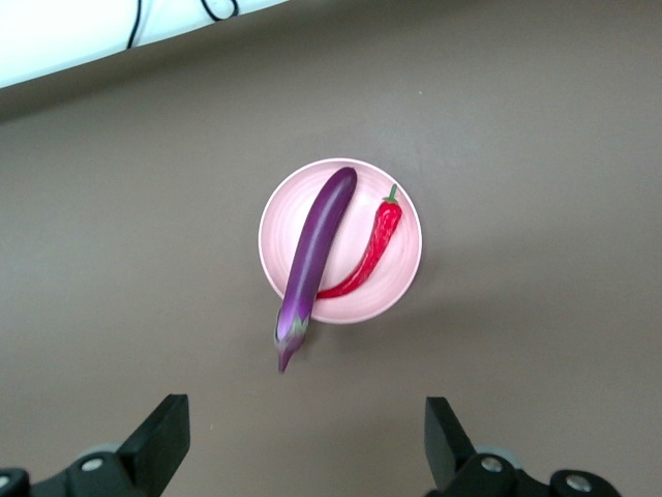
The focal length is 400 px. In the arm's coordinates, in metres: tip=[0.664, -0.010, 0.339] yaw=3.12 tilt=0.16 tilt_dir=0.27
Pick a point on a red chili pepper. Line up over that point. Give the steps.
Red chili pepper: pixel (370, 254)
Where the gripper would land: (366, 268)
Offset right in the picture ≈ 0.005 m
Offset up in the picture ≈ 0.018 m
Picture right, in the arm's axes = (cos(yaw), sin(yaw)) = (cos(3.12), sin(3.12)) = (-1.000, 0.022)
Picture up, in the arm's axes = (-sin(yaw), cos(yaw)) = (-0.022, -1.000)
Move = offset right × picture right + offset up × picture up = 0.005 × (-1.000, 0.022) + 0.018 × (-0.022, -1.000) = (-0.005, -0.018) m
New position = tip + move = (0.664, -0.010) + (-0.005, -0.018) = (0.659, -0.028) m
Distance to move = √((-0.005)² + (-0.018)²) = 0.019 m
Lined up already (within 0.02 m)? 0.019 < 0.02, so yes
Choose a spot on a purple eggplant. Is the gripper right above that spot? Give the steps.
Purple eggplant: pixel (316, 250)
Where the gripper would land: (366, 268)
Offset right in the picture ≈ -0.057 m
Offset up in the picture ≈ 0.026 m
Picture right, in the arm's axes = (cos(yaw), sin(yaw)) = (cos(3.12), sin(3.12)) = (-1.000, 0.022)
Picture up, in the arm's axes = (-sin(yaw), cos(yaw)) = (-0.022, -1.000)
Move = offset right × picture right + offset up × picture up = -0.057 × (-1.000, 0.022) + 0.026 × (-0.022, -1.000) = (0.056, -0.027) m
New position = tip + move = (0.664, -0.010) + (0.056, -0.027) = (0.720, -0.037) m
Distance to move = √(0.056² + (-0.027)²) = 0.062 m
Lined up (within 0.02 m)? 0.062 ≥ 0.02, so no
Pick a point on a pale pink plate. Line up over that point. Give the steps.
Pale pink plate: pixel (275, 223)
Where the gripper would land: (366, 268)
Offset right in the picture ≈ -0.113 m
Offset up in the picture ≈ 0.056 m
Picture right, in the arm's axes = (cos(yaw), sin(yaw)) = (cos(3.12), sin(3.12)) = (-1.000, 0.022)
Picture up, in the arm's axes = (-sin(yaw), cos(yaw)) = (-0.022, -1.000)
Move = offset right × picture right + offset up × picture up = -0.113 × (-1.000, 0.022) + 0.056 × (-0.022, -1.000) = (0.112, -0.058) m
New position = tip + move = (0.664, -0.010) + (0.112, -0.058) = (0.776, -0.068) m
Distance to move = √(0.112² + (-0.058)²) = 0.126 m
Lined up already (within 0.02 m)? 0.126 ≥ 0.02, so no
